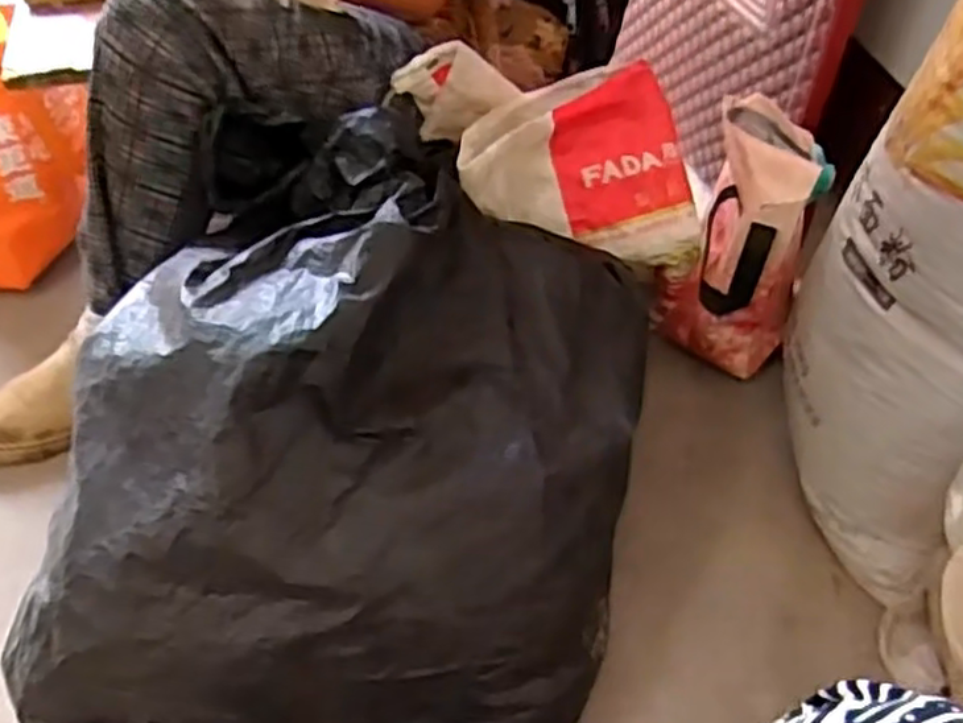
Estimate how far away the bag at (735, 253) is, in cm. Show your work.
Endpoints: (789, 117), (703, 360)
Actual size ≈ 28.4 cm
Size in the image = sqrt((789 - 703)^2 + (360 - 117)^2) = 258 px
Focal length ≈ 900 px
Distance from the camera = focal length * actual size / size in the image = 900 * 28.4 / 258 = 99.1 cm
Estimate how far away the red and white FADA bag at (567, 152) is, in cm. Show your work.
Endpoints: (392, 76), (695, 252)
Actual size ≈ 35.9 cm
Size in the image = sqrt((695 - 392)^2 + (252 - 76)^2) = 350 px
Distance from the camera = focal length * actual size / size in the image = 900 * 35.9 / 350 = 92.3 cm
